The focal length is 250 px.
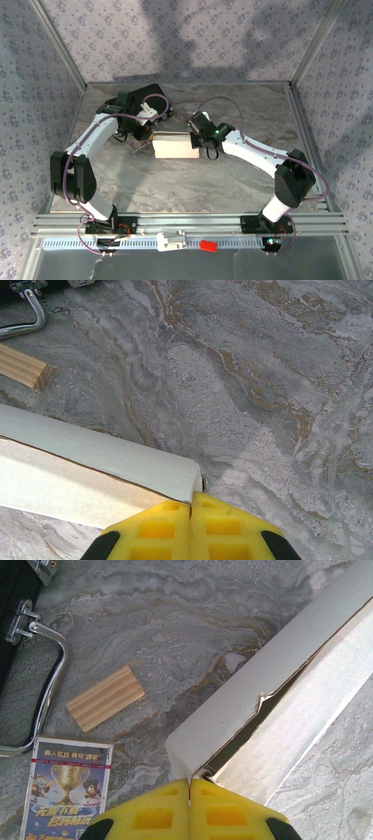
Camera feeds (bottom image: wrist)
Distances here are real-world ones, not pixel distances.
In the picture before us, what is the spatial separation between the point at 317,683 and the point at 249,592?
15.8 centimetres

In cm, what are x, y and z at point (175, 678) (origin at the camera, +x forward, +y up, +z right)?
(22.9, 2.0, -1.1)

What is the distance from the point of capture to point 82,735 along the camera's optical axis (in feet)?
0.693

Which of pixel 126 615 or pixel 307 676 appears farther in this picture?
pixel 126 615

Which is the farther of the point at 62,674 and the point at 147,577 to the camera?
the point at 147,577

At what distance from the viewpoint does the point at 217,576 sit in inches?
9.49

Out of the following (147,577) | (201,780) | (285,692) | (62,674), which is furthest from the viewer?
(147,577)

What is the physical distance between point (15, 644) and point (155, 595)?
0.123 metres

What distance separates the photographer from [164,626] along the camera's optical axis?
9.02 inches

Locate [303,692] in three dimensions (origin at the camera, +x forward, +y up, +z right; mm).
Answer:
(121, 3, 58)

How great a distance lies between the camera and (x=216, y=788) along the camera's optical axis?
0.081 metres

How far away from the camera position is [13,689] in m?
0.202

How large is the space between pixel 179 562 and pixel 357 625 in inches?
6.66

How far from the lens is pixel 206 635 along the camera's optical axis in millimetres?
236

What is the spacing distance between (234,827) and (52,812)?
0.182 meters

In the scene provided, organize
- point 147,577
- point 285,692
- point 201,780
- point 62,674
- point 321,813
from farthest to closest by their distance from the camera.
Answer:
1. point 321,813
2. point 147,577
3. point 62,674
4. point 285,692
5. point 201,780

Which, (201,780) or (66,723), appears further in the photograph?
(66,723)

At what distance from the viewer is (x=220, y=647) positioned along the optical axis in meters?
0.239

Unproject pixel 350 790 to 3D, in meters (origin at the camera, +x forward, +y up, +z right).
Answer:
(0.260, -0.097, 0.176)

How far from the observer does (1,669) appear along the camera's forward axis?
178 mm

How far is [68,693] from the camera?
210mm

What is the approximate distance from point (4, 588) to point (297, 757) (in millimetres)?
203

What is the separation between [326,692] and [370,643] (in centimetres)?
4.4
